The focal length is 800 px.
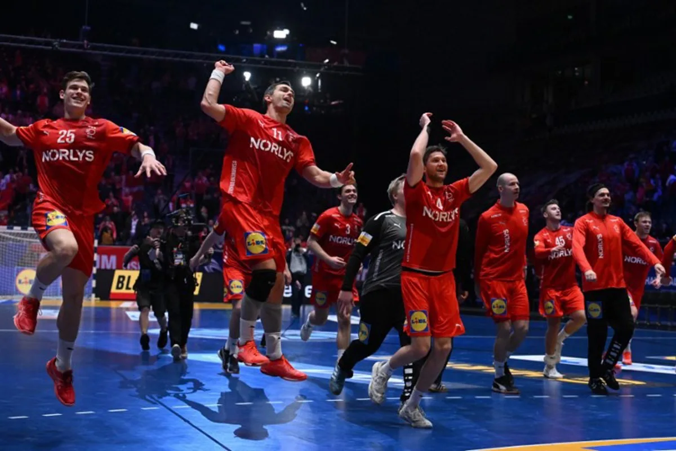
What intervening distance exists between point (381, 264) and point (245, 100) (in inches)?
811

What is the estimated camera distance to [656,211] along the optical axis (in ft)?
72.7

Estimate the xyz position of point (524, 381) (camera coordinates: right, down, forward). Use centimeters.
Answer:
(225, 189, 961)

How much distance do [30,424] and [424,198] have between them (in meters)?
3.62

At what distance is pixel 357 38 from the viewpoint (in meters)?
34.0

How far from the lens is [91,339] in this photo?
12969 mm

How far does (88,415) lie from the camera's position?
6.59 meters

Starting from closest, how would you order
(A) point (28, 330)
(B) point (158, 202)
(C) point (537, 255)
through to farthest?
(A) point (28, 330) < (C) point (537, 255) < (B) point (158, 202)

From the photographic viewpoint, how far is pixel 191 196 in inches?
1074

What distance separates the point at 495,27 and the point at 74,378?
29.4 m

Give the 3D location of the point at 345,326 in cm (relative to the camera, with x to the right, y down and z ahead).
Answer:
(9, 121, 952)

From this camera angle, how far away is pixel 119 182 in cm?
2678

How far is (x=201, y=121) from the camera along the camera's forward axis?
31266 mm

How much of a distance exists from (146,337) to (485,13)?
26.5 metres

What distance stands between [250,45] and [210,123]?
13.5 ft

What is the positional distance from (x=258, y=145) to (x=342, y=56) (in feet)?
69.9

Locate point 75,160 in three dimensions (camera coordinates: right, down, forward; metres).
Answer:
(-2.10, -0.52, 6.38)

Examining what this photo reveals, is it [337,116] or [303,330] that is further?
[337,116]

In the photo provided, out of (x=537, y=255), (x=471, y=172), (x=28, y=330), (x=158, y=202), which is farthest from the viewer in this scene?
(x=471, y=172)

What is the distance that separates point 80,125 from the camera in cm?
648

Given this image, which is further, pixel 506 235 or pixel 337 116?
pixel 337 116

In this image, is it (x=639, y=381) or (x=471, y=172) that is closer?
(x=639, y=381)

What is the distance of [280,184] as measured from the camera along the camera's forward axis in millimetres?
7316
